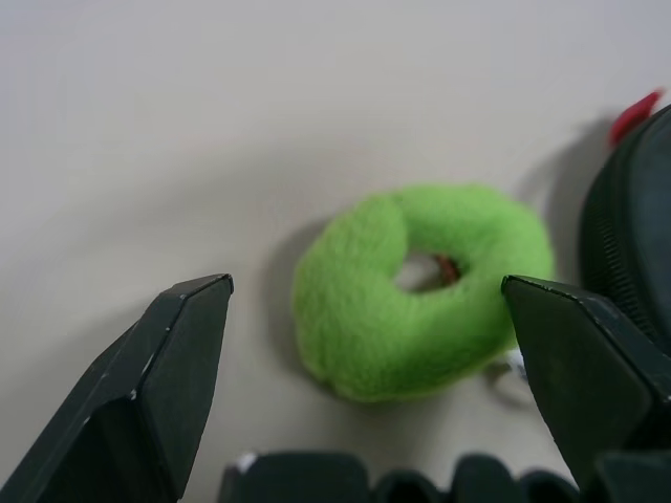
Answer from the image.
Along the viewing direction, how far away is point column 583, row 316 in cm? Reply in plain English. Estimated at 7.2 cm.
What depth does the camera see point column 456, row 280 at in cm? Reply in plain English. 11.5 cm, roughly.
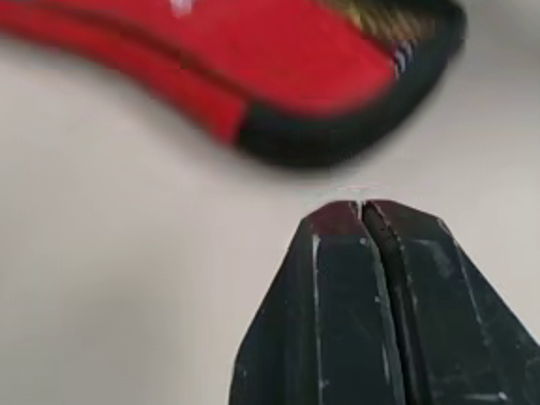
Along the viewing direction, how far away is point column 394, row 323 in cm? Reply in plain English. Estimated at 6.9 cm.
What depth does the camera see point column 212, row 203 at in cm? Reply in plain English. 23.1 cm, roughly.
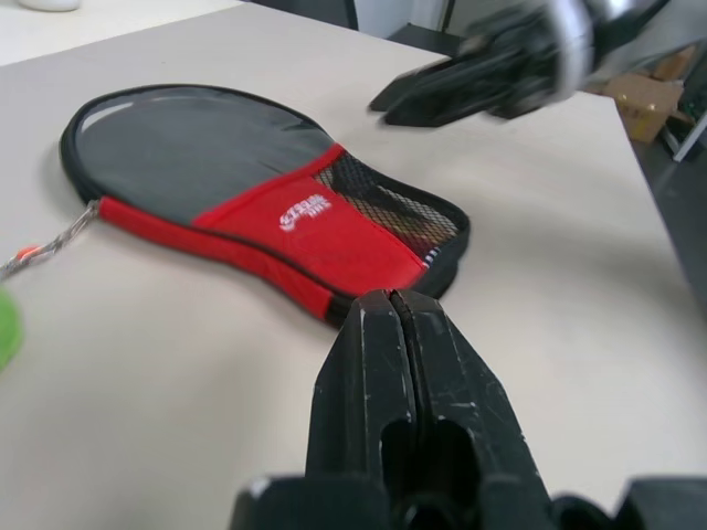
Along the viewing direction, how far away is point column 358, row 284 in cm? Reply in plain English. Estimated at 21.6 cm.
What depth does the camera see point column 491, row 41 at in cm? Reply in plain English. 23.7 cm, roughly.
